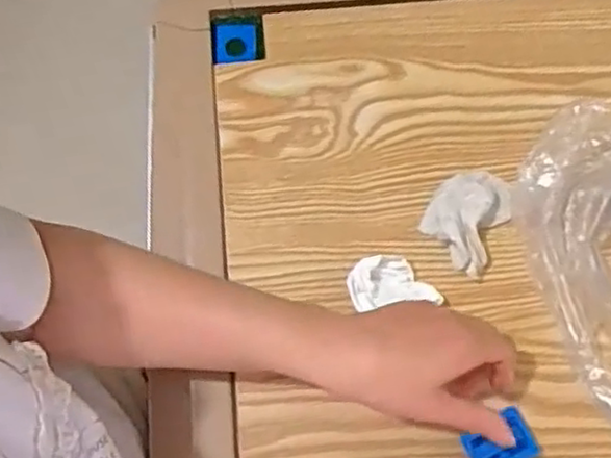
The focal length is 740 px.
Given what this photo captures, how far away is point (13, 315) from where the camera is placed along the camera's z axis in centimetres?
40.8

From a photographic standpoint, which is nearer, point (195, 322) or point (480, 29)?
point (195, 322)

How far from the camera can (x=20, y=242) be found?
44.1cm

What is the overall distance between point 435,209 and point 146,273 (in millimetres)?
219

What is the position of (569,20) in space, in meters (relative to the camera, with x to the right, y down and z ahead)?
(0.211, -0.167, 0.601)

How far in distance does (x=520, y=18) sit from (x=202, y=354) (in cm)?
37.4

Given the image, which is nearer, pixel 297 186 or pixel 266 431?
pixel 266 431

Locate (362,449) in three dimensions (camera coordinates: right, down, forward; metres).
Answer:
(0.039, 0.149, 0.501)

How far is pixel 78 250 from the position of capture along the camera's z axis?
1.510 feet

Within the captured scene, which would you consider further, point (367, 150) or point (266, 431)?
point (367, 150)

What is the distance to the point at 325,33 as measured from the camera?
59.4 cm

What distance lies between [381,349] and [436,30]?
0.283 meters

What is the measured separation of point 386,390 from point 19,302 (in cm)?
22.0

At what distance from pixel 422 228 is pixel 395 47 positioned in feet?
0.499

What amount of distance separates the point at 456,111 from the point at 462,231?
0.342 feet

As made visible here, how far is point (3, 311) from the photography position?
400 millimetres

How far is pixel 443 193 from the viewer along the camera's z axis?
0.550 m

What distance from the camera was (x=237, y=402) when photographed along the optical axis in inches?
19.93

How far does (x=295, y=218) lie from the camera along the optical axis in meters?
0.547

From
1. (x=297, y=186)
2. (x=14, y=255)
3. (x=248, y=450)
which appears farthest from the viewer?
(x=297, y=186)

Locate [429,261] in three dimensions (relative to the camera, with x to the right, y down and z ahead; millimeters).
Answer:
(90, 24, 538)

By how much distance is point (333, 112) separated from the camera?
56.9 centimetres

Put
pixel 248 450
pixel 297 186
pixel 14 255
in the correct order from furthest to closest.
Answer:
pixel 297 186 → pixel 248 450 → pixel 14 255
